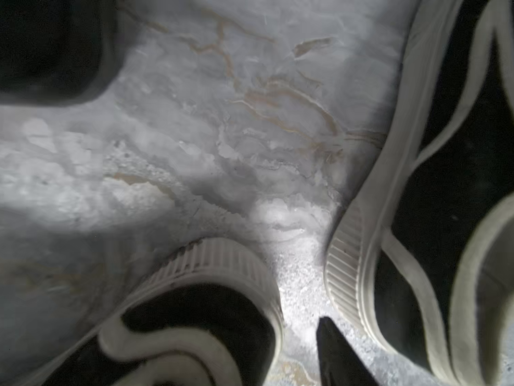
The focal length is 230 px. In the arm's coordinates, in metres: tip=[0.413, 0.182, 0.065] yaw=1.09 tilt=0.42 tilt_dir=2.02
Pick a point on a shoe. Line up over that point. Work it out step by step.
Shoe: pixel (477, 210)
Where the gripper would land: (247, 273)
Error right in the picture ≈ 0.074 m
Error up in the picture ≈ 0.049 m
Picture right, in the arm's axes = (cos(yaw), sin(yaw)) = (cos(1.09), sin(1.09)) = (0.462, 0.887)
Picture up, in the arm's axes = (-sin(yaw), cos(yaw)) = (-0.887, 0.462)
Move = error right × picture right + error up × picture up = 0.074 × (0.462, 0.887) + 0.049 × (-0.887, 0.462) = (-0.009, 0.088) m
Target = tip + move = (0.413, 0.182) + (-0.009, 0.088) = (0.404, 0.270) m
Length of the move = √((-0.009)² + 0.088²) = 0.088 m
Already lined up (within 0.02 m)? 0.088 ≥ 0.02, so no
